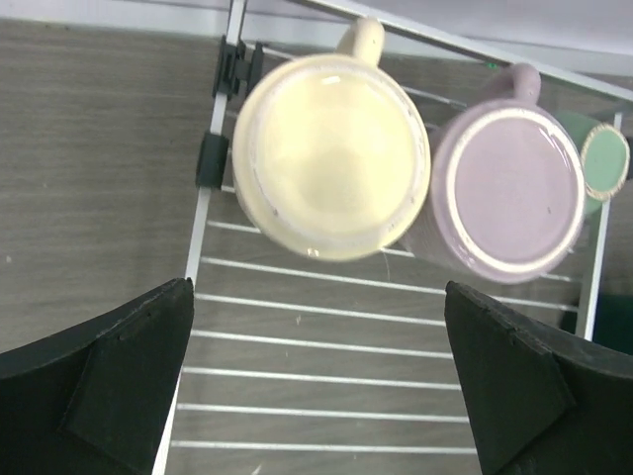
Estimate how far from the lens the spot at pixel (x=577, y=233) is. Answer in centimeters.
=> 24.5 cm.
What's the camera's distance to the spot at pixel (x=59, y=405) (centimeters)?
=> 7.6 cm.
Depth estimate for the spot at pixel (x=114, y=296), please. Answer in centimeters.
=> 30.3 cm.
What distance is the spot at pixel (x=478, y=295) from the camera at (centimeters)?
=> 12.5 cm.
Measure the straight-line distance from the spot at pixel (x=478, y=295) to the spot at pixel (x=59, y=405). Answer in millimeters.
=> 106 mm.
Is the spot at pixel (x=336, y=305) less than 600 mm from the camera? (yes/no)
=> Yes.
